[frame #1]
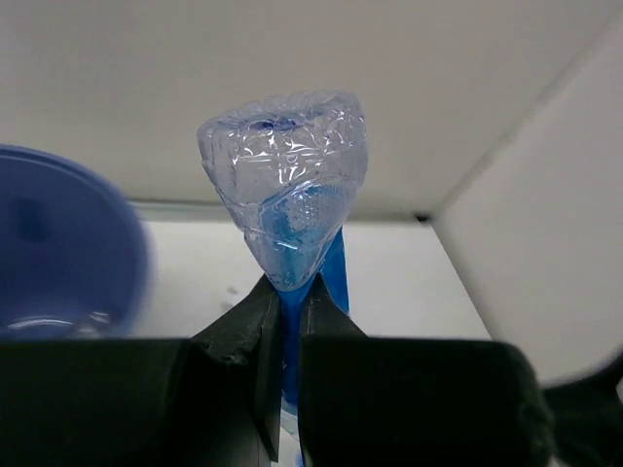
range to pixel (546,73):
671 millimetres.
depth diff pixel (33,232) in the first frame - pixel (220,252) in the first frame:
-276 millimetres.
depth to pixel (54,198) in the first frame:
371 millimetres.
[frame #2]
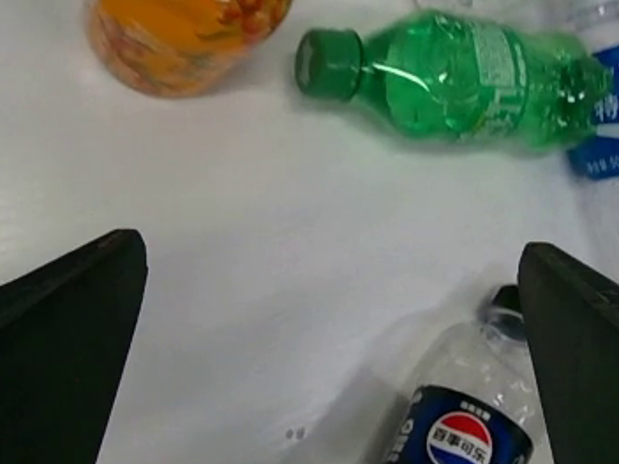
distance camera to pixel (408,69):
286 millimetres.
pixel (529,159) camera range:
378 millimetres.
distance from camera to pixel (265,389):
302 millimetres.
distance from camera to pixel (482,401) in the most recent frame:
294 millimetres.
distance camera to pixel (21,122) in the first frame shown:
512 millimetres.
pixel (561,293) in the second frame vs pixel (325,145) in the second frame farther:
Pixel (325,145) in the second frame.
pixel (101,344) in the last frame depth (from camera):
132 millimetres.
